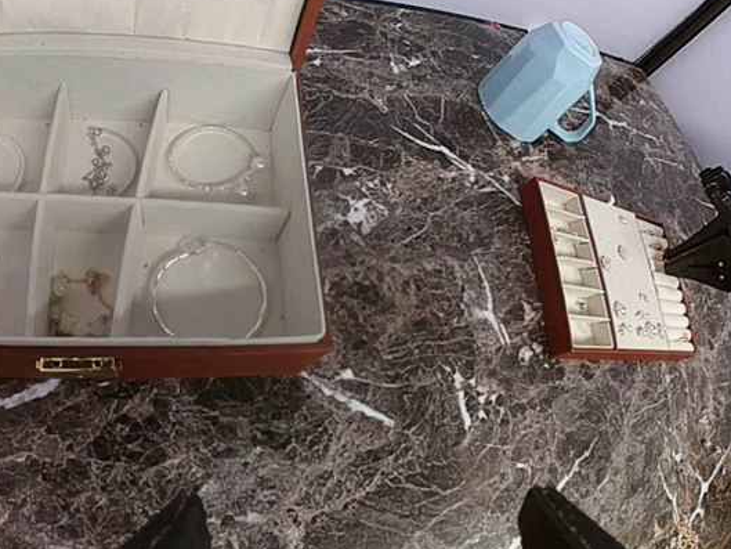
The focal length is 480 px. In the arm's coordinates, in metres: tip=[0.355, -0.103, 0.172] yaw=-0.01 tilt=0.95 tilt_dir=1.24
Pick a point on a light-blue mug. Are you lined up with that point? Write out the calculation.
Light-blue mug: pixel (550, 69)
Spot straight below the gripper: (242, 499)
Offset right in the picture ~ 0.211 m
Offset up in the picture ~ 0.325 m
Picture right, in the arm's axes = (cos(yaw), sin(yaw)) = (cos(-0.01), sin(-0.01)) = (1.000, -0.010)
Picture up, in the arm's axes = (-sin(yaw), cos(yaw)) = (0.010, 1.000)
Move = offset right * picture right + offset up * picture up = 0.211 * (1.000, -0.010) + 0.325 * (0.010, 1.000) = (0.214, 0.323) m
Target = tip + move = (0.355, -0.103) + (0.214, 0.323) = (0.569, 0.220) m
Length of the move = sqrt(0.214**2 + 0.323**2) = 0.387 m
Lined up (within 0.02 m)? 0.387 >= 0.02, so no
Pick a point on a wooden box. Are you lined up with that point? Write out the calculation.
Wooden box: pixel (611, 300)
Spot straight below the gripper: (242, 499)
Offset right in the picture ~ 0.291 m
Offset up in the picture ~ 0.146 m
Picture right, in the arm's axes = (cos(yaw), sin(yaw)) = (cos(-0.01), sin(-0.01)) = (1.000, -0.010)
Picture up, in the arm's axes = (-sin(yaw), cos(yaw)) = (0.010, 1.000)
Move = offset right * picture right + offset up * picture up = 0.291 * (1.000, -0.010) + 0.146 * (0.010, 1.000) = (0.292, 0.143) m
Target = tip + move = (0.355, -0.103) + (0.292, 0.143) = (0.647, 0.040) m
Length of the move = sqrt(0.292**2 + 0.143**2) = 0.325 m
Lined up (within 0.02 m)? 0.325 >= 0.02, so no
